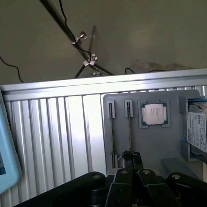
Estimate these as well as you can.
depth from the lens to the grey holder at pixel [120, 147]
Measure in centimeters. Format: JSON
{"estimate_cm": 35.9}
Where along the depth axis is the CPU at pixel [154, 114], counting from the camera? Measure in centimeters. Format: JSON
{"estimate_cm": 34.4}
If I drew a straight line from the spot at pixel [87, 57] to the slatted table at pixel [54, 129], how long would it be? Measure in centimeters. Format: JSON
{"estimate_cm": 45.8}
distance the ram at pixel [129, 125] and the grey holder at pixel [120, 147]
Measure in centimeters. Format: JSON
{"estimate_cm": 5.1}
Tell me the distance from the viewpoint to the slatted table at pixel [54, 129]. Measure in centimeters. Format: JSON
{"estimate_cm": 37.9}
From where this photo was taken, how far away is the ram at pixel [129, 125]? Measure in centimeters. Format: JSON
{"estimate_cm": 35.2}
